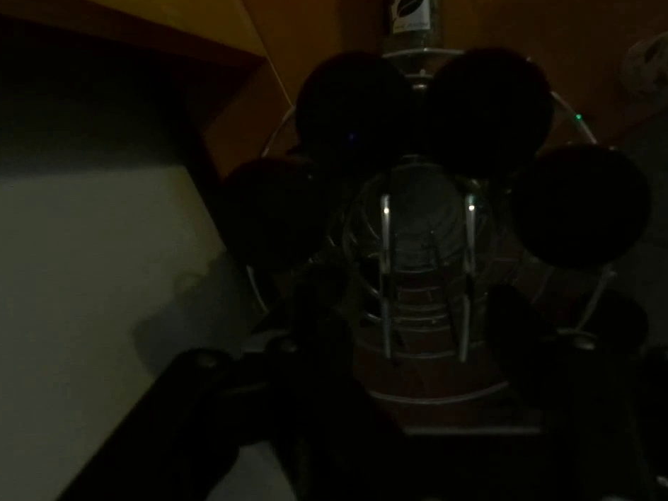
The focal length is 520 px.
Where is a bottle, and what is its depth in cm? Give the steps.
Position in the image: (407, 38)
Opposite edges: (386, 22), (439, 22)
Span in pixels = 439 - 386 = 53 px
Physical span ≈ 3.7 cm
Depth = focal length * physical span / span in pixels = 520 * 3.7 / 53 = 36.3 cm
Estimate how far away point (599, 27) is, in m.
0.374
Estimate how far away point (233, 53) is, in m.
0.361
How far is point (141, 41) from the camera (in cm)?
26.8
